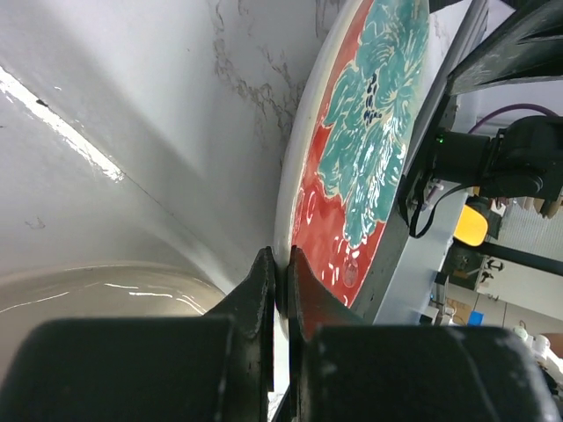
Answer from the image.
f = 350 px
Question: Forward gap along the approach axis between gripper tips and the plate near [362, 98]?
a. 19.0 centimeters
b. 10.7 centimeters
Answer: b

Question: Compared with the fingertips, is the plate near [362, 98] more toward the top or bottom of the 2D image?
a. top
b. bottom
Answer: a

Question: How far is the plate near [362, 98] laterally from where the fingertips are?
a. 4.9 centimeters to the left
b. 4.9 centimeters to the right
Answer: b

